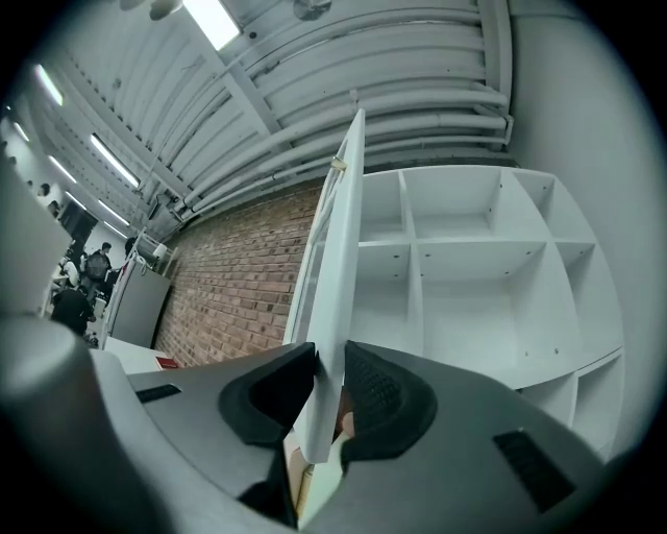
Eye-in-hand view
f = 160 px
Would you say the spot at pixel column 263, row 215 or the spot at pixel column 271, row 255 is farther from the camera?
The spot at pixel column 263, row 215
Check: the spot at pixel column 394, row 196 nearer than 33 inches to camera?
Yes
Depth of the spot at pixel column 194, row 195 from the viewer (inches)?
~58.5 inches
Figure out whether the spot at pixel column 230, row 150 or the spot at pixel column 397, row 217 is nearer the camera.
The spot at pixel column 397, row 217
I'm wondering how far the spot at pixel column 397, row 193 is from the spot at pixel column 230, row 150. Measure in inches.
~75.5 inches
Give me the direct distance from the spot at pixel column 397, row 217 to the spot at pixel column 394, row 196. Measure in inches.
~4.5 inches
